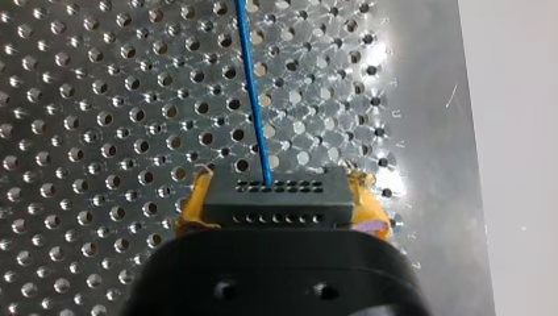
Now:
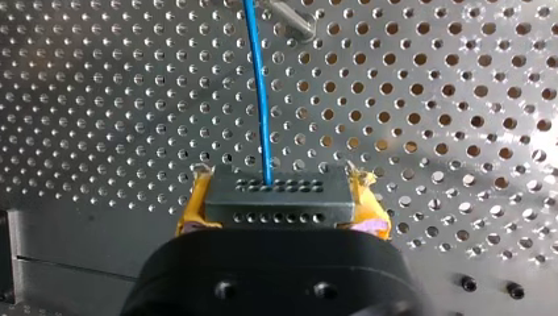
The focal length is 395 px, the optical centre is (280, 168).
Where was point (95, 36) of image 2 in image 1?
out of view
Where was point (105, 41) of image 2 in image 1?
out of view
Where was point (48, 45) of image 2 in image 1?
out of view
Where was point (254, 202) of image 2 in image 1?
moved
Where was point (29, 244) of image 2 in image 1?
out of view
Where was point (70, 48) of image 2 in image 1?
out of view
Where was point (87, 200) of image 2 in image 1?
out of view
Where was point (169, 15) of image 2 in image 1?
out of view
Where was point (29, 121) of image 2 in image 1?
out of view
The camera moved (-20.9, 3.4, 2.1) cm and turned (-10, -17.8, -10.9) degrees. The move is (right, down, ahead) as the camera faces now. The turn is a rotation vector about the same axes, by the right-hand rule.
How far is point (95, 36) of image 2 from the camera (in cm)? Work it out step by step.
Same point in image 1: out of view, so can't triangulate
Depth by eye ≈ 35.9 cm
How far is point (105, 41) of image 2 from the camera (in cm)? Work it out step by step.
Same point in image 1: out of view, so can't triangulate
Depth by eye ≈ 35.6 cm
